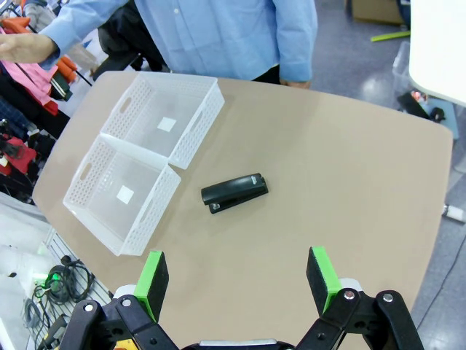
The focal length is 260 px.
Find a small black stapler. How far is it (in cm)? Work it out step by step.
Location: (222, 196)
Endpoints: (204, 202), (264, 182)
Apparent size = sqrt((264 - 204)**2 + (202 - 182)**2) = 63 px
Physical size ~ 11.2 cm
Depth = focal length * physical size / apparent size = 260 * 11.2 / 63 = 46.2 cm
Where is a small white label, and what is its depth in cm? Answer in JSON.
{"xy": [125, 195], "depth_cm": 61.8}
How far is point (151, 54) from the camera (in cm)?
202.3
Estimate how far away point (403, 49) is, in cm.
134.4
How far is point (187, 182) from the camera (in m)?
0.564
